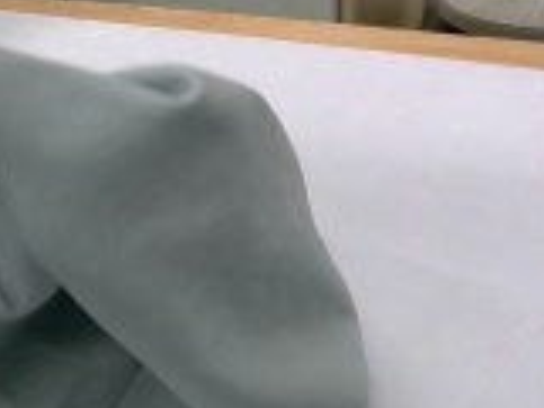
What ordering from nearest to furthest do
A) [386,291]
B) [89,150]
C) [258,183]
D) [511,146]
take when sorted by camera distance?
[89,150]
[258,183]
[386,291]
[511,146]

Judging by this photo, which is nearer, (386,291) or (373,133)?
(386,291)

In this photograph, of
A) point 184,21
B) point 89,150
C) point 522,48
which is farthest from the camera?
point 184,21

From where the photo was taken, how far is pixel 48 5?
26.25 inches

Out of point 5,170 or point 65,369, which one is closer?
point 5,170

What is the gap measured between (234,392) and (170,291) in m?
0.03

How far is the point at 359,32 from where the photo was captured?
0.56 meters

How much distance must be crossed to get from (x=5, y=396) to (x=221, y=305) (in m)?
0.07

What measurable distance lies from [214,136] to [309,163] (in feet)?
0.62

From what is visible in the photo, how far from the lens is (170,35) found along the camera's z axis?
21.22 inches

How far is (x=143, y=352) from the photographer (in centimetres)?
18.9

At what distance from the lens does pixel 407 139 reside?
38.7cm

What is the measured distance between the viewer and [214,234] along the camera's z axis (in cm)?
19.1

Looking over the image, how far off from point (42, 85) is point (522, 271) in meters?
0.20

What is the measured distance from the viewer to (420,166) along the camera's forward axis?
366 millimetres

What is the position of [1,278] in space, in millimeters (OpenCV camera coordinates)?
(-73, 20, 190)

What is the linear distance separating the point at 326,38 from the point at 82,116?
392 millimetres

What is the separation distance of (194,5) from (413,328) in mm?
1582

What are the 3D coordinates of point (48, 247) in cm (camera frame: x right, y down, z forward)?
(-5.5, 1.1, 17.6)

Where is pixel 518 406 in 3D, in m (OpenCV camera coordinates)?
(0.075, 0.062, 0.242)

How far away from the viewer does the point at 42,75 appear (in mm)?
176

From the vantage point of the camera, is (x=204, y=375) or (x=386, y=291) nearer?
(x=204, y=375)

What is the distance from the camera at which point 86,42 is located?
535 millimetres
